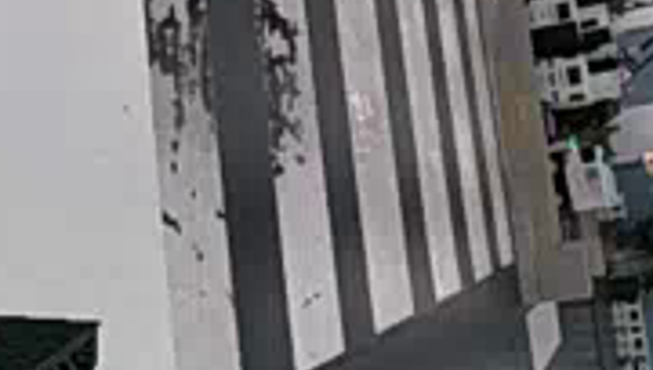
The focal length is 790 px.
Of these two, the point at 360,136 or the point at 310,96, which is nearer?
the point at 310,96

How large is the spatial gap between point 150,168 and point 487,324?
4.741 m

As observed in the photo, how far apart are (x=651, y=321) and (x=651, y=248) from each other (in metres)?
1.300

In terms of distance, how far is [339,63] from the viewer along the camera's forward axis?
3.184 metres

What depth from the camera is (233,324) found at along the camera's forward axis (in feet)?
7.100

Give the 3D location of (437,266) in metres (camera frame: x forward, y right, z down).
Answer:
(4.156, 0.586, 0.423)

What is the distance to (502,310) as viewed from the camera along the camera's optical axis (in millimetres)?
5576

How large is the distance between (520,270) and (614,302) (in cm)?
860.7

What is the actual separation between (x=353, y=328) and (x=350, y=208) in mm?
456

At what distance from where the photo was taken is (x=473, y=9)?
6.275 meters

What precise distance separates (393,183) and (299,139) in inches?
39.50

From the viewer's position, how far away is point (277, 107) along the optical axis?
2.594 meters

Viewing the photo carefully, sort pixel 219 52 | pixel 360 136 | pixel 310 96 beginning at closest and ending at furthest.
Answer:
pixel 219 52 → pixel 310 96 → pixel 360 136

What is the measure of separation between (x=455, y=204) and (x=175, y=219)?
9.662ft

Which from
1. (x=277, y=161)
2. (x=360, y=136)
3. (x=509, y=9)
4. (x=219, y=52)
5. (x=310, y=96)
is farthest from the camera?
(x=509, y=9)

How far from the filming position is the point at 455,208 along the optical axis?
15.367 feet

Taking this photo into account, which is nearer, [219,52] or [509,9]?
[219,52]

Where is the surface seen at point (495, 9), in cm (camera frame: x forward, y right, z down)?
(699.1, 154.1, -160.4)

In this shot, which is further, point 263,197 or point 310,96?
point 310,96

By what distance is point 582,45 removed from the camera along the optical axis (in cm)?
913.2

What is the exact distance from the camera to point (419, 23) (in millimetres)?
4483

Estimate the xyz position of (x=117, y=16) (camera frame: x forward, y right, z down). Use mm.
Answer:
(572, -150, -123)

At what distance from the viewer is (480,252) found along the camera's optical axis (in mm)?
5160
